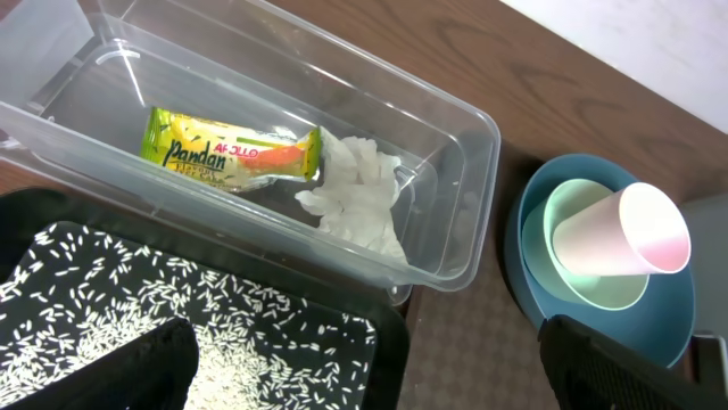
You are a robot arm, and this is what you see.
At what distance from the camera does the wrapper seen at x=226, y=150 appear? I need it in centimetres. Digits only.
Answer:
28.8
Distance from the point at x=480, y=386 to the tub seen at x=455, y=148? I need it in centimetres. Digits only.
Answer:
19.7
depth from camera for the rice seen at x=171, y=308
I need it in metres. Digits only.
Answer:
0.253
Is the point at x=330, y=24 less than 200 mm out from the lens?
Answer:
no
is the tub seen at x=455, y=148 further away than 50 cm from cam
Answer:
no
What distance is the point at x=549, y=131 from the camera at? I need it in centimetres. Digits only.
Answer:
43.2
